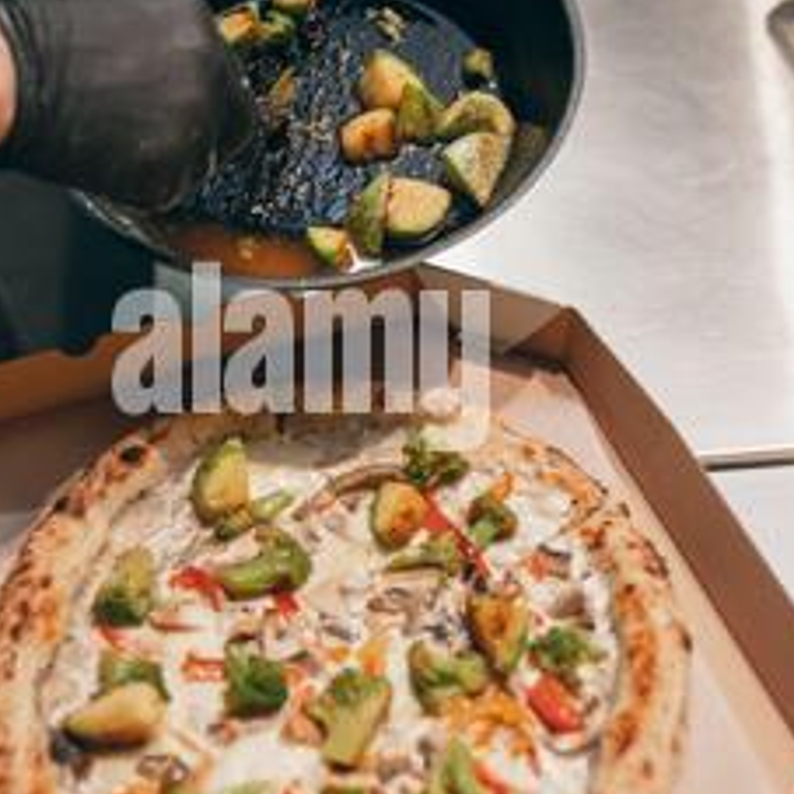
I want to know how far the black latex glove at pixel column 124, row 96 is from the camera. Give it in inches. 41 in
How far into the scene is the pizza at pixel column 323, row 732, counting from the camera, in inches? 41 in
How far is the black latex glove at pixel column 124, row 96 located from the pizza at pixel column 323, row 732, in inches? 12 in
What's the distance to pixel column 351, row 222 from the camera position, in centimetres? 114 cm
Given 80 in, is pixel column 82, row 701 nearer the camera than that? Yep
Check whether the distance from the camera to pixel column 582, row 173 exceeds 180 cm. Nope
